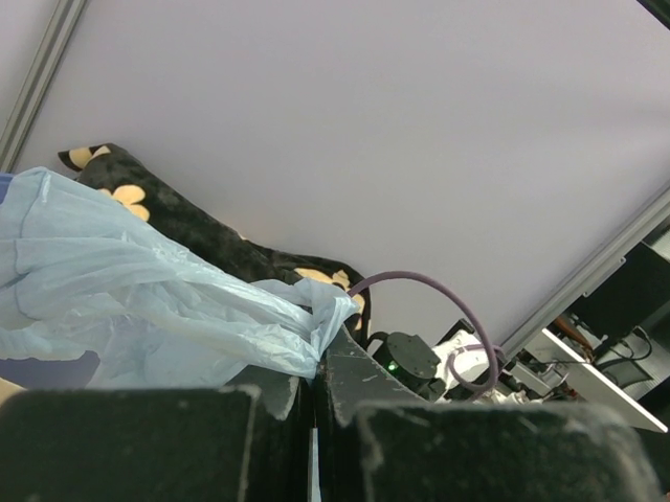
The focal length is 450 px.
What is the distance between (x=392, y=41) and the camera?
0.75 metres

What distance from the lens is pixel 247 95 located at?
2.574 ft

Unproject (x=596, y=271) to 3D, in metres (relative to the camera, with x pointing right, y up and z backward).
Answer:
(0.497, -0.039, -0.879)

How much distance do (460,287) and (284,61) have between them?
538 mm

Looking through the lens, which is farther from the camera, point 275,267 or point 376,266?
point 376,266

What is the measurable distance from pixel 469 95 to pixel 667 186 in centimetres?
39.6

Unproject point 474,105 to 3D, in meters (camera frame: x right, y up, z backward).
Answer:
(0.238, 0.249, -0.781)

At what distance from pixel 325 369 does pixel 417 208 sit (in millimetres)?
786

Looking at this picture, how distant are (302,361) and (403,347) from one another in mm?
357

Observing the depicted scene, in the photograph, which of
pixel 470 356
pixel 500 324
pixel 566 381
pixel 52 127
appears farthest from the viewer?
pixel 566 381

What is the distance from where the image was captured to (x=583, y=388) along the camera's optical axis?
42.80 inches

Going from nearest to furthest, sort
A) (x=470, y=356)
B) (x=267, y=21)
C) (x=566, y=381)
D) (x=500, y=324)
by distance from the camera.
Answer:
(x=470, y=356)
(x=267, y=21)
(x=500, y=324)
(x=566, y=381)

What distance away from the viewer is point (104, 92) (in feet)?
2.58

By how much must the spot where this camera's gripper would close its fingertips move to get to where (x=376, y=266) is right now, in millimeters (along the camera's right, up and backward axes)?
(87, -11, -752)

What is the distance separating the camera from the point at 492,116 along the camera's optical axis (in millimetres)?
787

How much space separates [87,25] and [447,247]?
0.76 metres

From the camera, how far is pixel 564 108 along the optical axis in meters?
0.78

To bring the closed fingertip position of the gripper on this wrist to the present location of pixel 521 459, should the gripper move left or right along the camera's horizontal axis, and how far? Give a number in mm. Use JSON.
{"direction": "right", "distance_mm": 19}

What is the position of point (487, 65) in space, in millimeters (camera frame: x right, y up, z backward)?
(251, 308, -756)

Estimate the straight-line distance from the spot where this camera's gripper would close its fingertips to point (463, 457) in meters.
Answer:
0.12

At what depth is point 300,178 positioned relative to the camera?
837mm

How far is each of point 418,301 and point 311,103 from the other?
43.3 cm

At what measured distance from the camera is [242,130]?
0.81 metres

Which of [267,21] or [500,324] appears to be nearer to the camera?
[267,21]

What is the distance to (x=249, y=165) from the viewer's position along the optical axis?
83.1 cm

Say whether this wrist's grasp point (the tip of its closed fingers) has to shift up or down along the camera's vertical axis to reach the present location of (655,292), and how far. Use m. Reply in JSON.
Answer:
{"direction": "down", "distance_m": 0.065}
